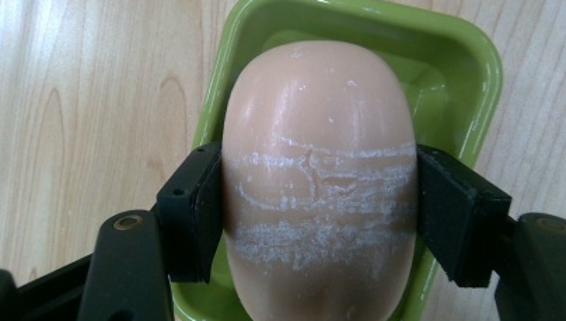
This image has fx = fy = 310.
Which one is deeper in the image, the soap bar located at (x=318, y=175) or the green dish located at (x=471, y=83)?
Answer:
the green dish
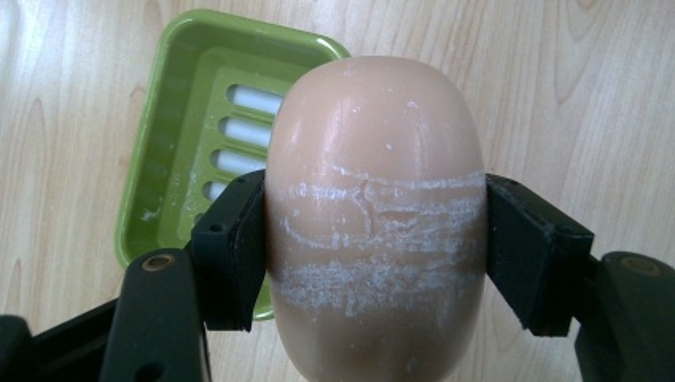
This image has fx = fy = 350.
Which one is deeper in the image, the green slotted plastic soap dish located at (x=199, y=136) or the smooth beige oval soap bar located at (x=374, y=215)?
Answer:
the green slotted plastic soap dish
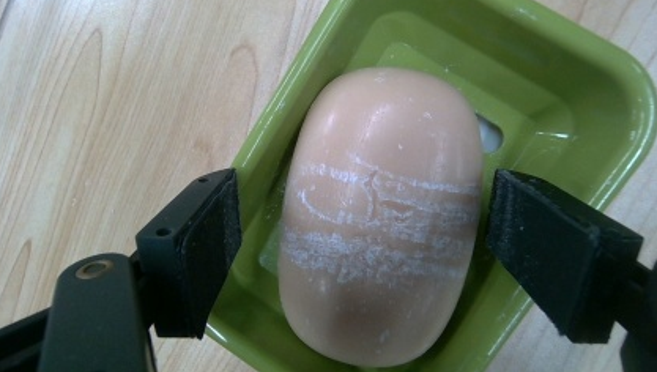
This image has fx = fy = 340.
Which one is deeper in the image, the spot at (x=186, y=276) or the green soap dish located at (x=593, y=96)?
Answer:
the green soap dish located at (x=593, y=96)
